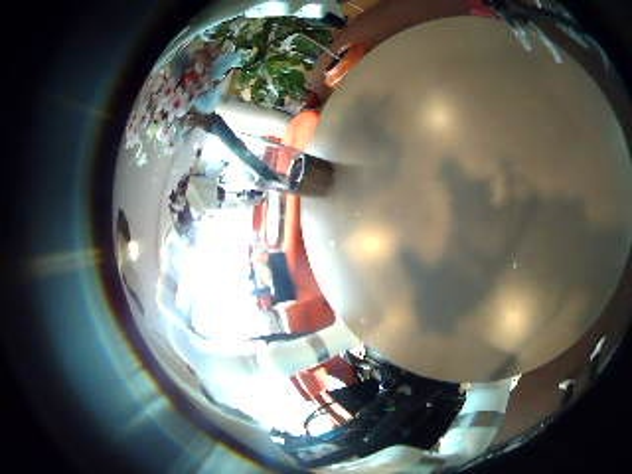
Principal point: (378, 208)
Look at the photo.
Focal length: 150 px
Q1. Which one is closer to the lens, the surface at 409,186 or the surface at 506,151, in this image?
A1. the surface at 506,151

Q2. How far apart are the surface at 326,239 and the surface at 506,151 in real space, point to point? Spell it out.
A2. seventeen inches

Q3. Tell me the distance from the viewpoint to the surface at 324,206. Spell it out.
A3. sixteen inches

